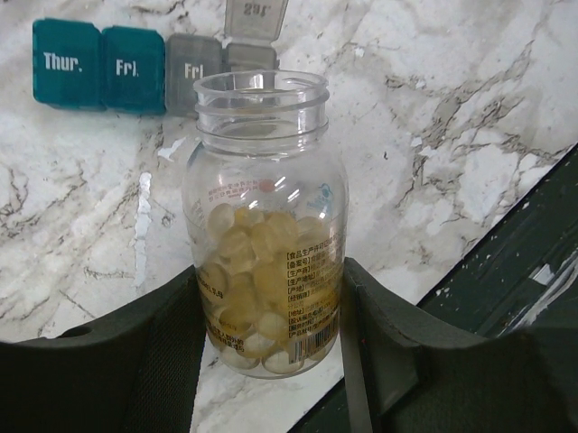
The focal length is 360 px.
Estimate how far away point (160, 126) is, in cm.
19.5
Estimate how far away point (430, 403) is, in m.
0.06
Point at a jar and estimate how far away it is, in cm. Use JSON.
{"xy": [265, 194], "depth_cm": 9.3}
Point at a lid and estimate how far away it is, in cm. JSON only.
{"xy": [251, 20], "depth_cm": 20.4}
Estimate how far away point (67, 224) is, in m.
0.19
